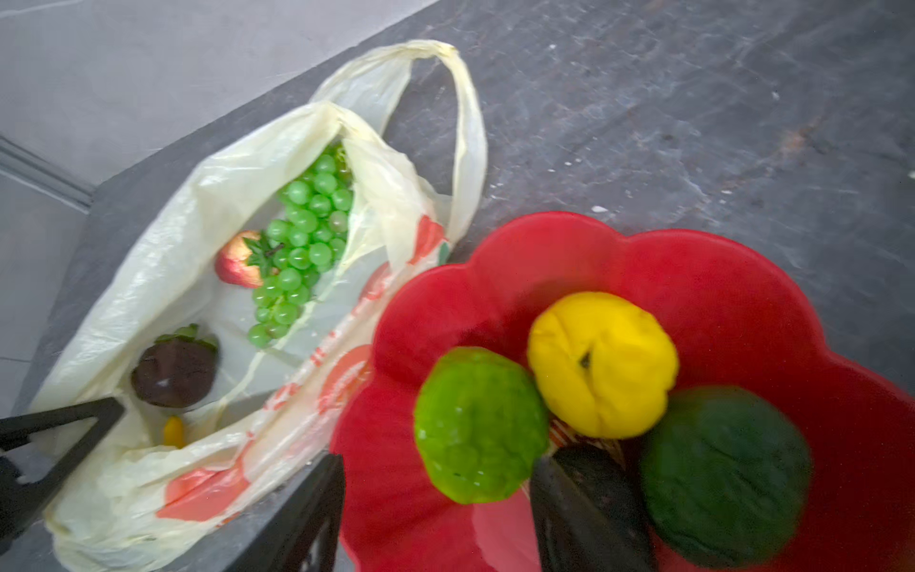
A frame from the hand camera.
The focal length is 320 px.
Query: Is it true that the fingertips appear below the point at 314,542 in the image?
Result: No.
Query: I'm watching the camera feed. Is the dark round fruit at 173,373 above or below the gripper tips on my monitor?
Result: The dark round fruit at 173,373 appears above the gripper tips in the photo.
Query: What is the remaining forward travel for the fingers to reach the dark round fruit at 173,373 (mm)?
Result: The approach-axis offset between the TCP and the dark round fruit at 173,373 is 154 mm.
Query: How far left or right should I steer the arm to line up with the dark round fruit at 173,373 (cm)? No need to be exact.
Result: To be in line with the dark round fruit at 173,373, the fingertips should slide 22 cm to the left.
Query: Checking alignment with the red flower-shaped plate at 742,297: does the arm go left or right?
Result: With the gripper as reference, the red flower-shaped plate at 742,297 sits to the right.
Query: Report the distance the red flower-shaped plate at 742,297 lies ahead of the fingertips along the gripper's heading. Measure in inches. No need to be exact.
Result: Counting only the direction the gripper points, the red flower-shaped plate at 742,297 is ahead of the jaw tips by 3 in.
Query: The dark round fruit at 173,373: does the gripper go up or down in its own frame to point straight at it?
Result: In the tool frame, pointing straight at the dark round fruit at 173,373 requires the gripper to move down.
